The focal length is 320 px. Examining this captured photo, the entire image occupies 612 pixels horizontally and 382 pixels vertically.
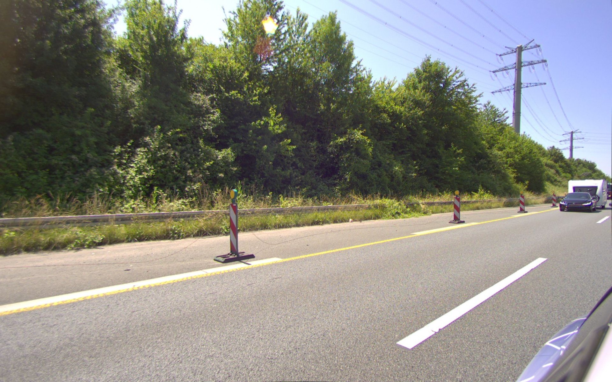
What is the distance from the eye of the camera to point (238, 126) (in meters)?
16.7

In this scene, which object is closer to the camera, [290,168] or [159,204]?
[159,204]

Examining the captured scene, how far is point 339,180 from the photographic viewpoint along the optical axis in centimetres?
2089

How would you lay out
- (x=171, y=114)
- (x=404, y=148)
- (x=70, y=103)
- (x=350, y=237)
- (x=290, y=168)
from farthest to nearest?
(x=404, y=148), (x=290, y=168), (x=171, y=114), (x=70, y=103), (x=350, y=237)

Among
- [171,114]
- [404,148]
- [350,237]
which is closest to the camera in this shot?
[350,237]

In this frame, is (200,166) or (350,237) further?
(200,166)

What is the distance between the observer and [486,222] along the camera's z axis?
47.8ft

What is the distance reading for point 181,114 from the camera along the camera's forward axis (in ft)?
50.6

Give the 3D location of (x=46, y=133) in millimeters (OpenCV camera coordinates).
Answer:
(-9528, -1950, 11817)

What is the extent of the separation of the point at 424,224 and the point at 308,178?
7.71 metres

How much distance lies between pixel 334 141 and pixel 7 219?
1635 centimetres

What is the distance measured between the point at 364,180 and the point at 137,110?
14.2m

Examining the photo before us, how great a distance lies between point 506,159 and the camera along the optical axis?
129 feet

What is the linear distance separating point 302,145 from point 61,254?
1588 centimetres

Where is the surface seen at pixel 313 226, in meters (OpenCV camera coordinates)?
(0.47, 1.55, 12.94)

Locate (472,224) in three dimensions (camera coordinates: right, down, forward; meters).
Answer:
(7.43, 1.55, 13.80)

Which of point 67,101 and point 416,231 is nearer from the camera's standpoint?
point 416,231

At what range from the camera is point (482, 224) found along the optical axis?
1366 cm

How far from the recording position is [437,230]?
1157cm

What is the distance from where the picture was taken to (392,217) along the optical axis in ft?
55.3

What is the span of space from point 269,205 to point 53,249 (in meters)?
7.48

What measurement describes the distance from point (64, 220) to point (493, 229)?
46.7 feet

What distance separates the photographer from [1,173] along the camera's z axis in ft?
32.7
